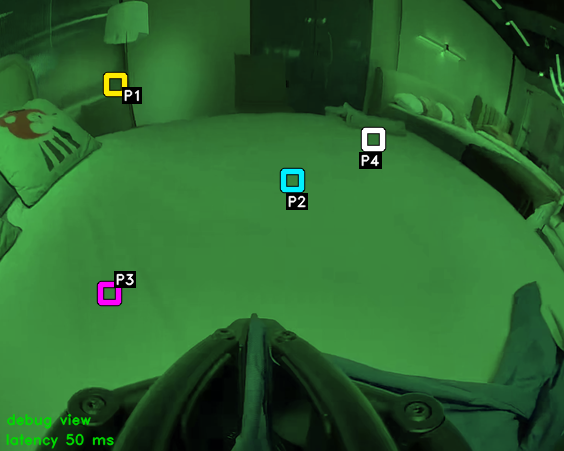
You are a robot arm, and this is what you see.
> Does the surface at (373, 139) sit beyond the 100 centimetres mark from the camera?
No
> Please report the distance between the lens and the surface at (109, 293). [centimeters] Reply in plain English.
The surface at (109, 293) sits about 19.5 centimetres away.
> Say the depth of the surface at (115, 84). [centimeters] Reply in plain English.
Roughly 139.3 centimetres from the viewpoint.
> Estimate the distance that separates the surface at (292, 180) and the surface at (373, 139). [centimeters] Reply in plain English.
About 47.7 centimetres.
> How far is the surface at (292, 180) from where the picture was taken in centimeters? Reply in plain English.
41.3 centimetres.
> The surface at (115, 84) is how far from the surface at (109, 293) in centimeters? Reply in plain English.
Estimated: 234.8 centimetres.
